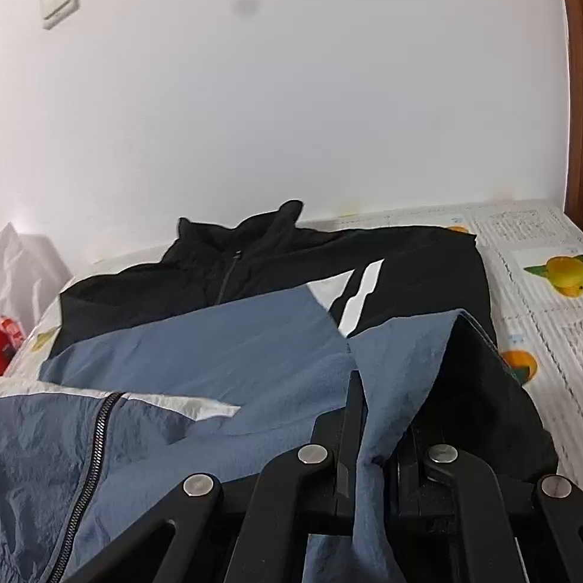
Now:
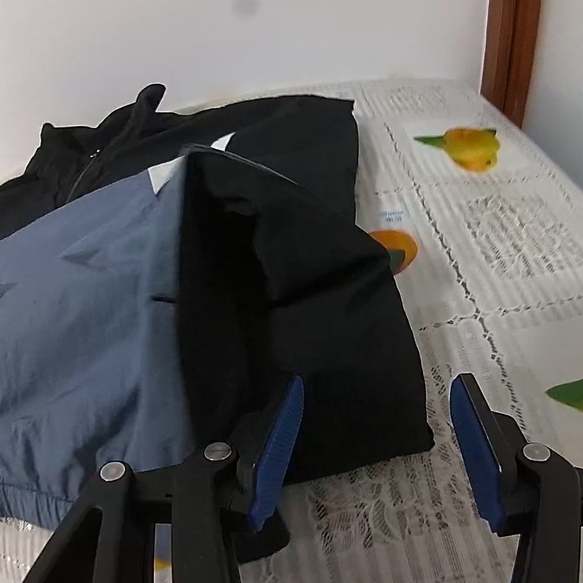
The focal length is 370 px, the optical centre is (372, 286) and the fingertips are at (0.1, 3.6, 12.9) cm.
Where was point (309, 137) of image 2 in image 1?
[449, 270]
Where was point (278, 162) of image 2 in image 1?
[423, 287]
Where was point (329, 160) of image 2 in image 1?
[469, 293]
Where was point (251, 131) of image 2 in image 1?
[395, 258]
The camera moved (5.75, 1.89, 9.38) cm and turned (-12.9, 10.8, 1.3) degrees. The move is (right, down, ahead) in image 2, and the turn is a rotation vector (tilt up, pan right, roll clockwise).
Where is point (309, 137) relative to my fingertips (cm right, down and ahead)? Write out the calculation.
Same point in image 1: (449, 270)
Lens distortion: too large to triangulate
Depth ≈ 28.7 cm
Right of the camera ≈ -5.2 cm
Down from the camera ≈ -12.4 cm
Offset = (right, down, depth) - fingertips = (-5.2, -12.4, 28.7) - (0.1, 3.6, 12.9) = (-5.3, -16.0, 15.8) cm
Between the fingers? no
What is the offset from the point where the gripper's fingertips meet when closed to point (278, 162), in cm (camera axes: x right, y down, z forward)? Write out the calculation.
Same point in image 1: (423, 287)
Lens distortion: too large to triangulate
Depth ≈ 26.3 cm
Right of the camera ≈ -7.2 cm
Down from the camera ≈ -9.4 cm
Offset = (right, down, depth) - fingertips = (-7.2, -9.4, 26.3) - (0.1, 3.6, 12.9) = (-7.3, -13.0, 13.4) cm
Between the fingers? no
